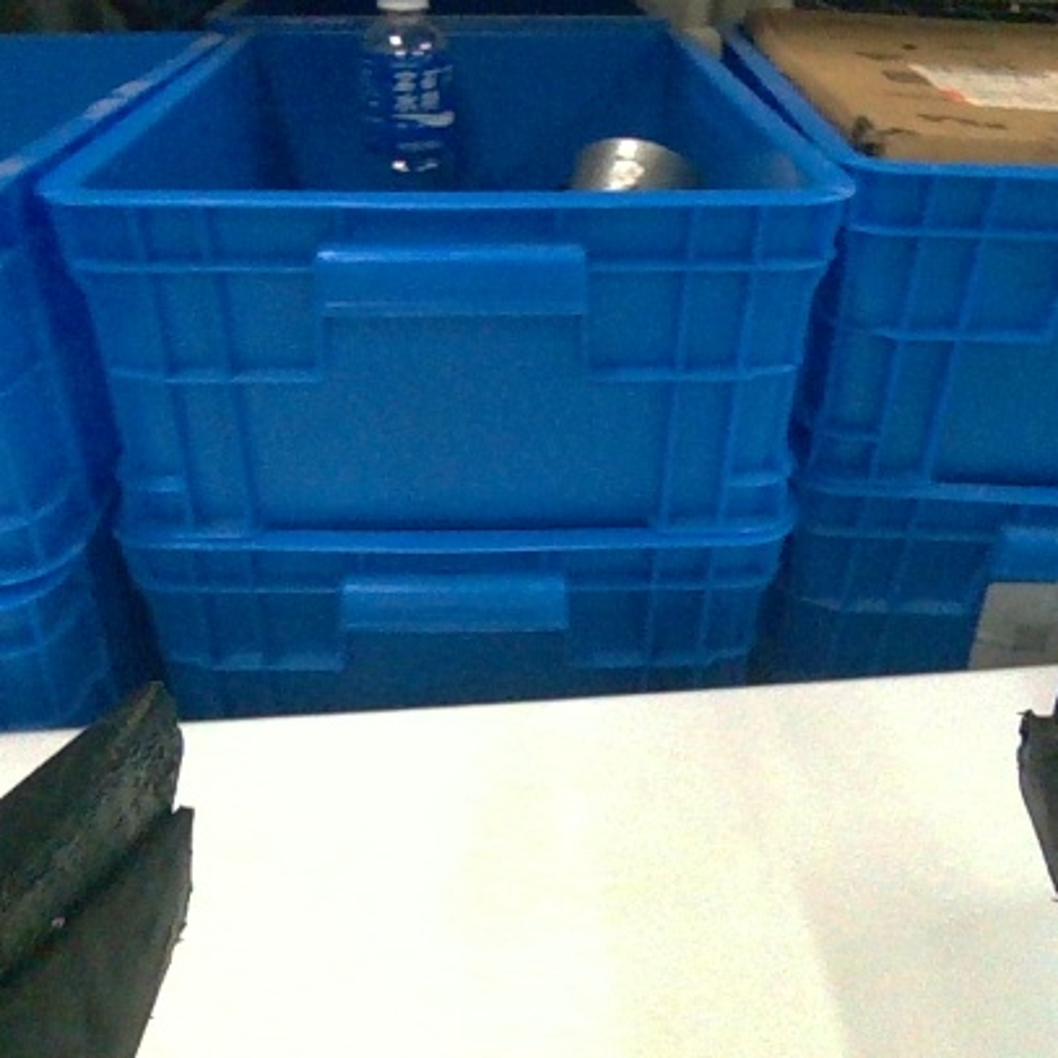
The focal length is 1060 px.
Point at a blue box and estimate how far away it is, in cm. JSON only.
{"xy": [497, 354], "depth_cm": 43.0}
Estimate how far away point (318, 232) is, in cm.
39.6
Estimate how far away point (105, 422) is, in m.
0.474
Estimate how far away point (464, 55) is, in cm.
75.6
